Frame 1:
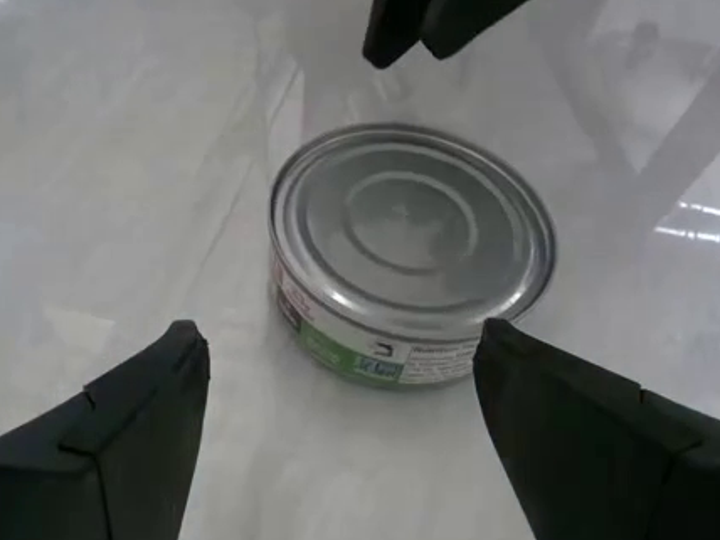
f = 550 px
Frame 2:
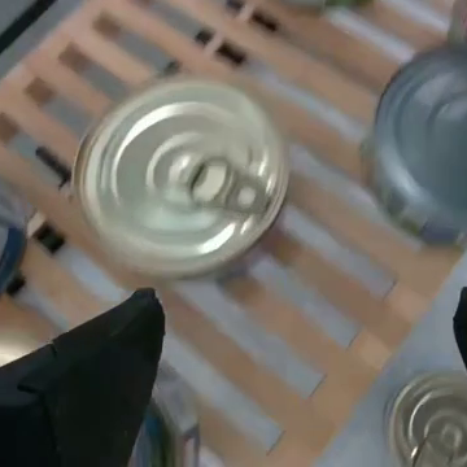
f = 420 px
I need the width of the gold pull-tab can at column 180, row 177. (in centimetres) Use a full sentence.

The estimated width of the gold pull-tab can at column 180, row 177 is 8.2 cm.

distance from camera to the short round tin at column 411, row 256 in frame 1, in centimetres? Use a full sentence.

The short round tin at column 411, row 256 in frame 1 has a depth from the camera of 15.4 cm.

